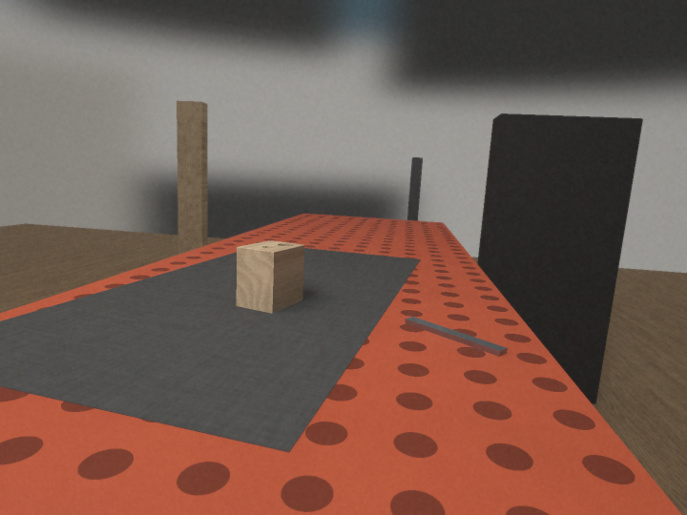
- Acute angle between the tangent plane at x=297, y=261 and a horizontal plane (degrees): 90
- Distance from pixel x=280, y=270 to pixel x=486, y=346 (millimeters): 221
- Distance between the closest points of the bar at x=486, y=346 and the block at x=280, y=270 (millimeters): 131
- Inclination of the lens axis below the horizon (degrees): 10
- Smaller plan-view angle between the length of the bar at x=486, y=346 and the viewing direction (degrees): 43
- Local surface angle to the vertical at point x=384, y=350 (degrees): 90
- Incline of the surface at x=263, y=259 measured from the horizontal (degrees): 90
